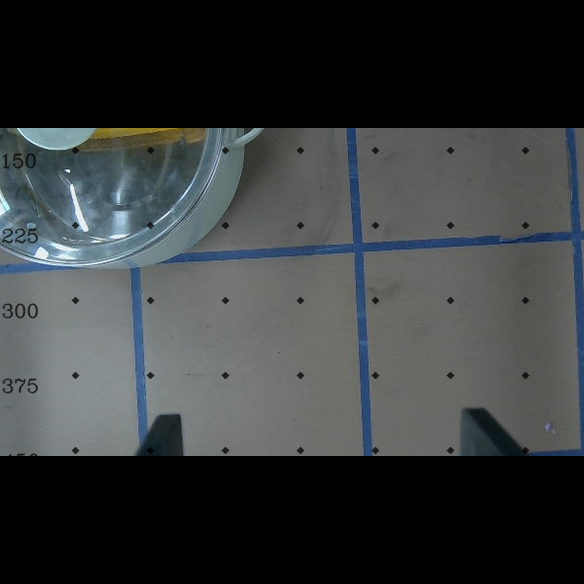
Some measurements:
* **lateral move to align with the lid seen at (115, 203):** left: 0.179m
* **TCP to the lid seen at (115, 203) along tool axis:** 0.298m
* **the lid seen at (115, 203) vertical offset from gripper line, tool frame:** up: 0.078m
